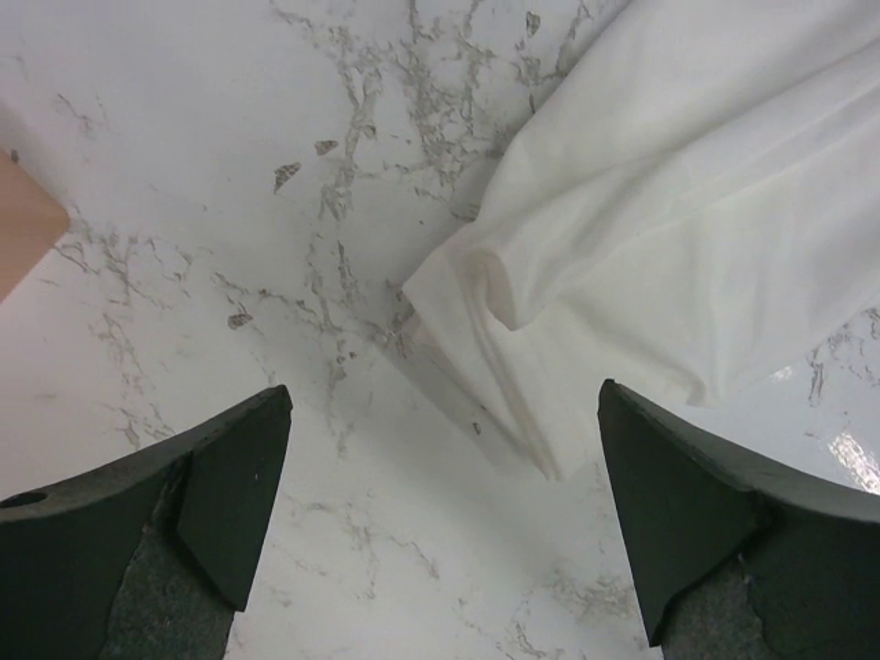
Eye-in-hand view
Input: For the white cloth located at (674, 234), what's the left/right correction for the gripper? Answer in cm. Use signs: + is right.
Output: +8.7
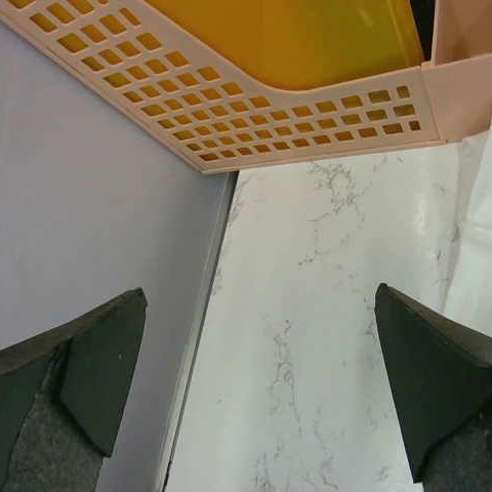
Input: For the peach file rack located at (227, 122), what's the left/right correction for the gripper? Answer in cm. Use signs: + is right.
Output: -3.0
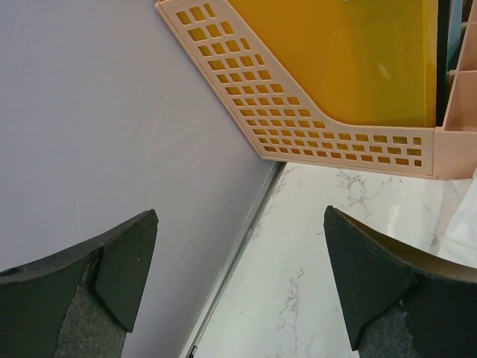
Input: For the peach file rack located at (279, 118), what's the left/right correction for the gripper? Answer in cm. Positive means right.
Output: +5.0
